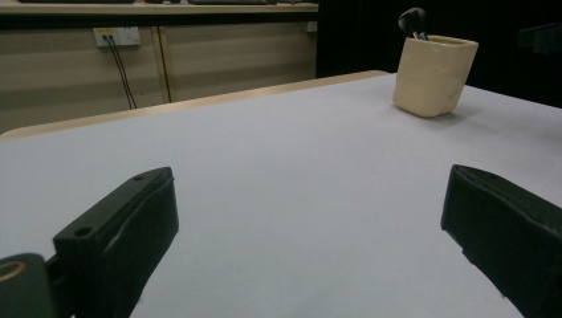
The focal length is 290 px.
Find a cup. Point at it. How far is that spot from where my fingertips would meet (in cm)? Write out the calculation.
Where the fingertips would meet: at (305, 178), depth: about 11.4 cm
Cup: at (436, 60), depth: about 39.7 cm
Ahead = object depth - fingertip depth = 39.7 - 11.4 = 28.3 cm
Right of the fingertips: about 20.6 cm
Down from the fingertips: about -14.5 cm
Total distance = sqrt(ahead^2 + right^2 + down^2) = sqrt(28.3^2 + 20.6^2 + (-14.5)^2) = 37.9 cm
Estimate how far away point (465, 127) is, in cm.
42.1
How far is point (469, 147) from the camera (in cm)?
36.7
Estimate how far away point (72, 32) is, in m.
1.140
